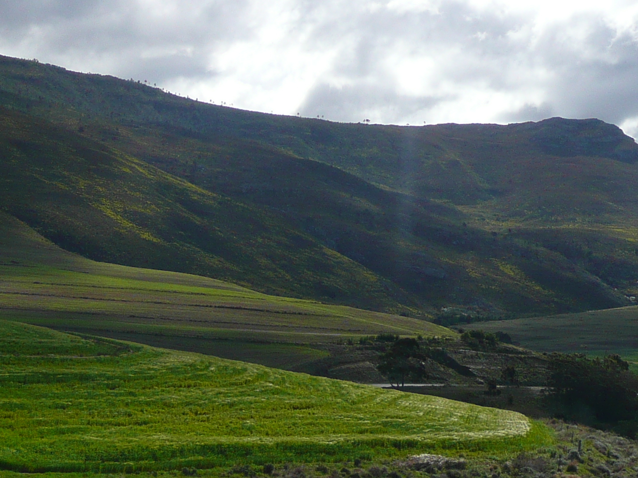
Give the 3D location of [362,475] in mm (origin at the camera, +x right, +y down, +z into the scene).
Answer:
(1350, 7864, 32707)

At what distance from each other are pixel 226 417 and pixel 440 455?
12137 mm

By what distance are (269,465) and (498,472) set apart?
778cm

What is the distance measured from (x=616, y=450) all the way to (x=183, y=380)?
24980 millimetres

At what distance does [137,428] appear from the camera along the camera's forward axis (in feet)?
139

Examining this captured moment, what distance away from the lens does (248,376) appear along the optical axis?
64807mm

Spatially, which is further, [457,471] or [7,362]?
[7,362]

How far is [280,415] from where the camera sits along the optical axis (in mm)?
50556

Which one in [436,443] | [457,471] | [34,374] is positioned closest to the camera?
[457,471]

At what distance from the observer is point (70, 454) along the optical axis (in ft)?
114

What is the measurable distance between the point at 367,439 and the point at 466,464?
24.9 ft

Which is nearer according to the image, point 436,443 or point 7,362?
point 436,443

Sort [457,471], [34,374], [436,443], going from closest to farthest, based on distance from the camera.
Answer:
[457,471] → [436,443] → [34,374]

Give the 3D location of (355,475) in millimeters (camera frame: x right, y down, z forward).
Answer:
(1115, 7880, 32740)

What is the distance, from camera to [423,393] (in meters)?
81.1

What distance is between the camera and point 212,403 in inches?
2071

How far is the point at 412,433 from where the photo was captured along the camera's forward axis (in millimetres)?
47510

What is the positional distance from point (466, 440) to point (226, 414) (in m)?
12.0

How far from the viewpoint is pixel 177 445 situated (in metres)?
37.9

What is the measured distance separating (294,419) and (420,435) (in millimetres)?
6488

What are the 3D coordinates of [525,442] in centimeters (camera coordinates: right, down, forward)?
(955, 960, 4749)

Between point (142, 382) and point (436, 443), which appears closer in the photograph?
point (436, 443)

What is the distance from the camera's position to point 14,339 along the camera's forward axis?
216 feet
